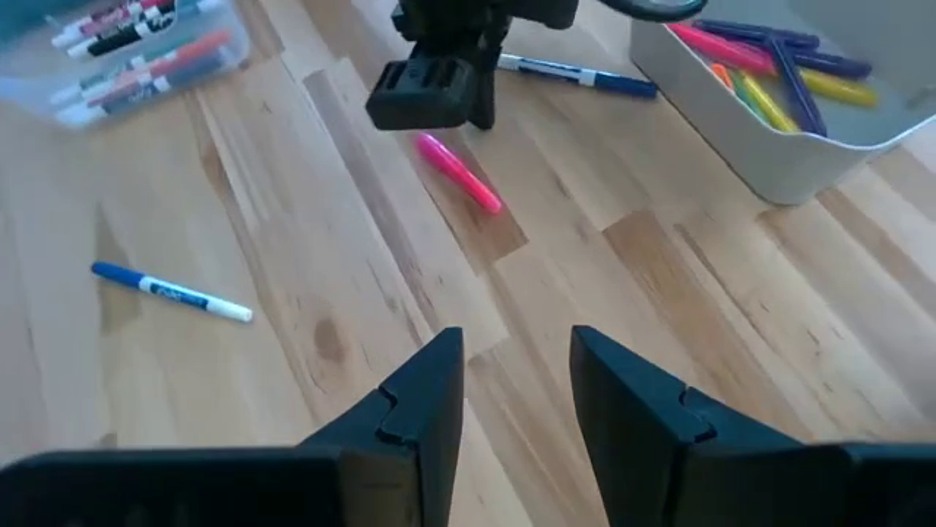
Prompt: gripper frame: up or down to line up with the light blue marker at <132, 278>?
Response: In the gripper's frame, the vertical direction toward the light blue marker at <132, 278> is down.

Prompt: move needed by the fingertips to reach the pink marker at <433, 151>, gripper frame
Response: The pink marker at <433, 151> is 0.043 m left, 0.010 m up and 0.262 m forward.

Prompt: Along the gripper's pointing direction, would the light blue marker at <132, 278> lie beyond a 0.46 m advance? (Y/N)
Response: N.

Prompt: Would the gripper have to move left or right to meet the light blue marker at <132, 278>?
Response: That's left.

